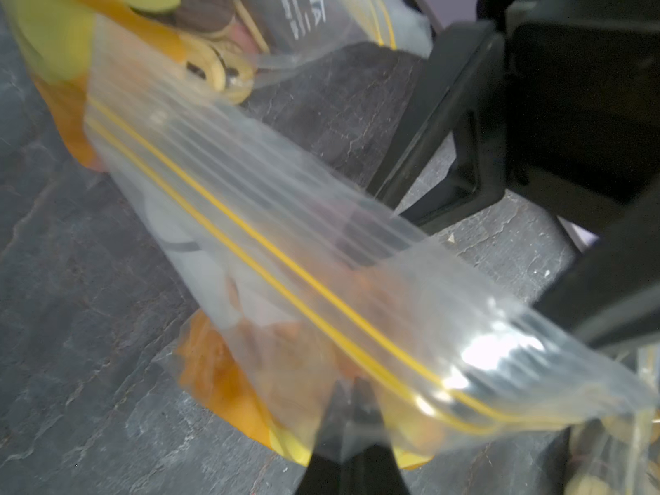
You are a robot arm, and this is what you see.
> is the spot at pixel (74,298) behind the spot at pixel (437,106) depth-wise
[A] Yes [B] No
A
> is the spot at pixel (447,71) behind the spot at pixel (126,279) depth-wise
[A] Yes [B] No
B
> is the spot at pixel (378,399) behind the spot at pixel (124,236) depth-wise
[A] Yes [B] No
B
> Determine whether the spot at pixel (119,359) is located at a distance greater than 9 cm from the camera.
[A] Yes [B] No
A
> Checking: how far is the spot at pixel (126,279) from the spot at pixel (378,399)?
[A] 16.5 cm [B] 10.6 cm
A
> How far off is the spot at pixel (437,106) from the spot at pixel (124,236)?
[A] 17.8 cm [B] 9.1 cm
A
